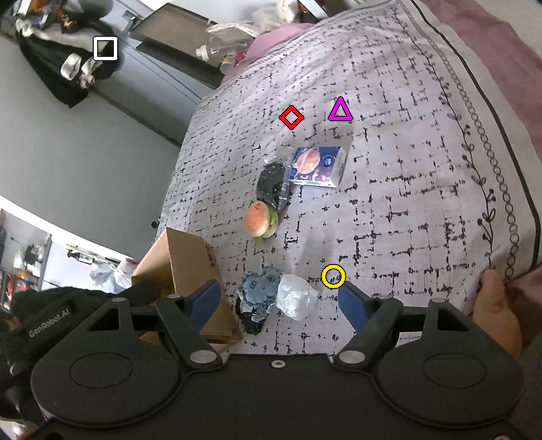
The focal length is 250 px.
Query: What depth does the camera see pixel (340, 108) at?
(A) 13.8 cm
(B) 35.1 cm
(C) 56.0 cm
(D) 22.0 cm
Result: (B) 35.1 cm
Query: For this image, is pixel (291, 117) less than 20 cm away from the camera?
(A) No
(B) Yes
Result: (A) No
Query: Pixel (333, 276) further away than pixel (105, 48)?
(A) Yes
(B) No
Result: (B) No
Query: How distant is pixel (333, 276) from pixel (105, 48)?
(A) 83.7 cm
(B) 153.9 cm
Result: (B) 153.9 cm
